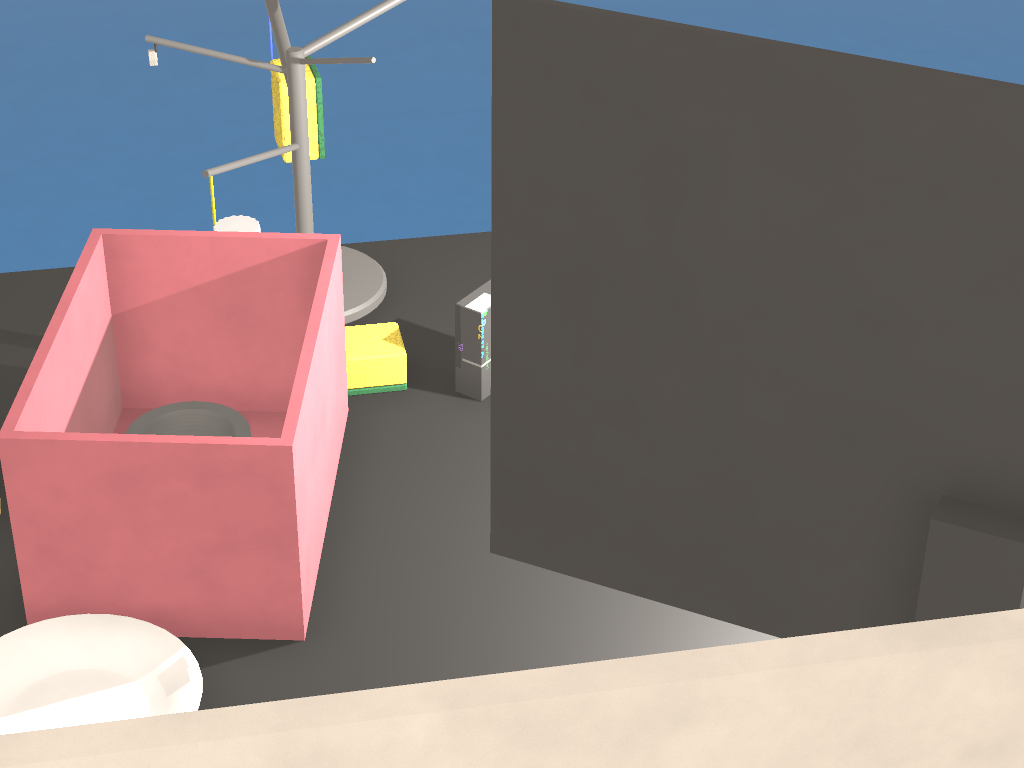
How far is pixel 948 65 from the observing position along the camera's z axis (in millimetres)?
4255

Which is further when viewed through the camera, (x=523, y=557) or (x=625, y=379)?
(x=523, y=557)

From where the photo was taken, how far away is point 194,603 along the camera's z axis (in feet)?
4.52

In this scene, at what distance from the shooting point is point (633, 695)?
33.85 inches

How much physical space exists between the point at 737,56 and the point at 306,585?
0.57m

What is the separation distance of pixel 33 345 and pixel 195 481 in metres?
0.47

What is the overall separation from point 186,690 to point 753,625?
0.40 meters

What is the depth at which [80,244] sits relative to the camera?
353.1cm

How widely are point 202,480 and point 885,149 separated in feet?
1.81

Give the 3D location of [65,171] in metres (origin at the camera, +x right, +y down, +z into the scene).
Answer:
(-0.873, -0.416, 3.780)

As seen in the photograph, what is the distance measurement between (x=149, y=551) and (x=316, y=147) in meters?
0.62

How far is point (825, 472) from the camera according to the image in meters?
1.10

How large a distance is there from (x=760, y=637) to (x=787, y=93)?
526 millimetres

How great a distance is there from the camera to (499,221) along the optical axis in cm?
111.1

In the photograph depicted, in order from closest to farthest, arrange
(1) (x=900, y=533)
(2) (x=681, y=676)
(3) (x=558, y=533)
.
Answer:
(2) (x=681, y=676) → (1) (x=900, y=533) → (3) (x=558, y=533)

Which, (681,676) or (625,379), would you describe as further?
(625,379)

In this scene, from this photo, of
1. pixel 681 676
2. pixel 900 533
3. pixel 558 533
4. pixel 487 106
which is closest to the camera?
pixel 681 676

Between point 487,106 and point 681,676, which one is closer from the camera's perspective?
point 681,676

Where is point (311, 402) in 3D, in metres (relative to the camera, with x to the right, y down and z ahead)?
(-0.145, 0.013, 1.395)

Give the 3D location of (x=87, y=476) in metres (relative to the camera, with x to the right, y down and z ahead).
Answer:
(-0.290, 0.063, 1.319)

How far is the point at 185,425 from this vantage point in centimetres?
155.9

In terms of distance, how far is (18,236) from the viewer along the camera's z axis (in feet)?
11.66

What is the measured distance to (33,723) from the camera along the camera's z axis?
51.59 inches
